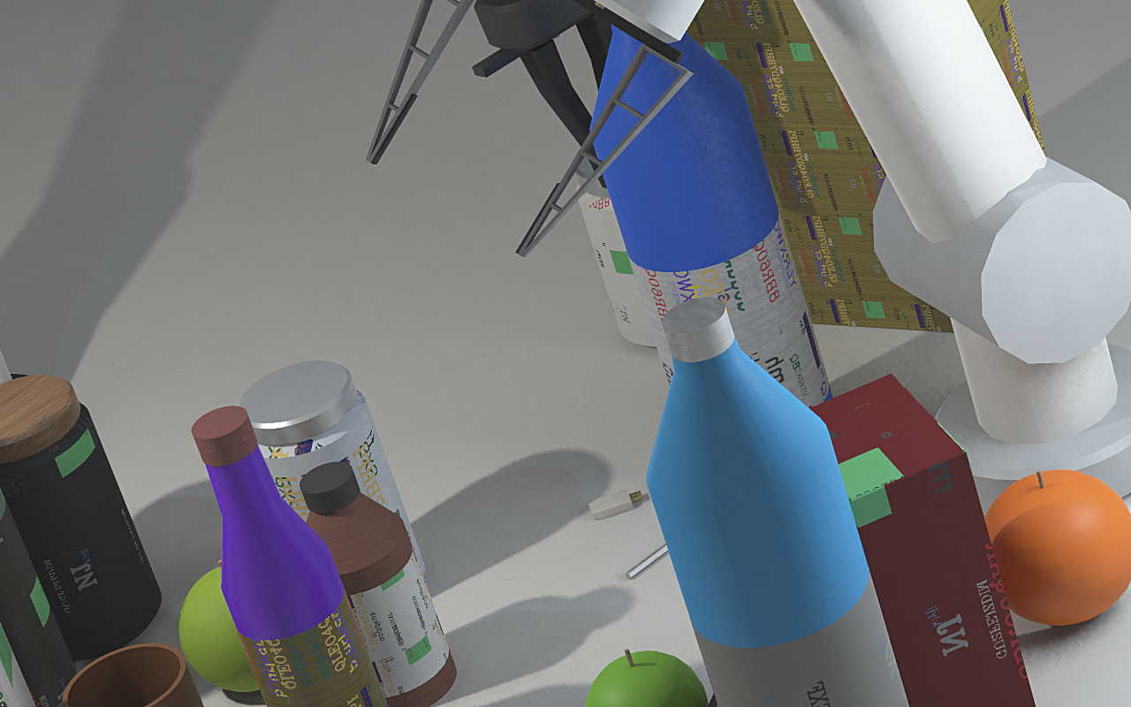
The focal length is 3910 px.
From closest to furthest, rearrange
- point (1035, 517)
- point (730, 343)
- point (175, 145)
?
point (730, 343), point (1035, 517), point (175, 145)

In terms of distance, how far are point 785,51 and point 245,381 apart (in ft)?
1.518

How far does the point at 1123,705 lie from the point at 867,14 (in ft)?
1.218

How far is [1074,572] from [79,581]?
0.598 metres

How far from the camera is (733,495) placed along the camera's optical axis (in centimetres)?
178.0

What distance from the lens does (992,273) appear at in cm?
204.3

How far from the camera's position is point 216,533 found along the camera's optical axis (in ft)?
7.767

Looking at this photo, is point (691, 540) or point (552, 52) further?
point (552, 52)

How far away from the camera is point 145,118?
9.598 ft

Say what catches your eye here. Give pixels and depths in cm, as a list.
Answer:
- plug (614, 504): 225.4 cm
- bottle (381, 587): 210.0 cm

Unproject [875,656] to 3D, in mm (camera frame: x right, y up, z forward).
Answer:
(146, -143, 1845)

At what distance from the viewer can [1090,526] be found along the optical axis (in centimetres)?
199.5

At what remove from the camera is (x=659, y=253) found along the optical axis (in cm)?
215.2

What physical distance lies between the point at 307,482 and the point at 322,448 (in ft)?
0.241

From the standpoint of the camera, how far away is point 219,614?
85.21 inches

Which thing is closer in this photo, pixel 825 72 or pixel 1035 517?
pixel 1035 517

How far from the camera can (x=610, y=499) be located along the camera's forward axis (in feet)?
7.414

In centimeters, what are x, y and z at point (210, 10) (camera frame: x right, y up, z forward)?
(-27.8, 26.9, 307.0)
